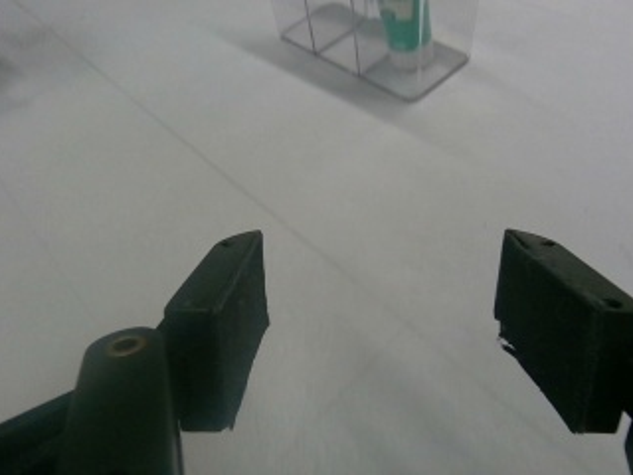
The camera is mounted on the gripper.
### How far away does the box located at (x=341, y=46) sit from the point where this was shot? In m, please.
0.266 m

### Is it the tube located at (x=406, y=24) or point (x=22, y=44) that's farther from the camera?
point (x=22, y=44)

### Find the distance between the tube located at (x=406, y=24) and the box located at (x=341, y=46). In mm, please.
58 mm

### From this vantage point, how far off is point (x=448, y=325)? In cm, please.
16.9 cm

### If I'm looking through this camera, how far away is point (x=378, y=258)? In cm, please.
19.1 cm

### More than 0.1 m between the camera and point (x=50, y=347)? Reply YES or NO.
YES

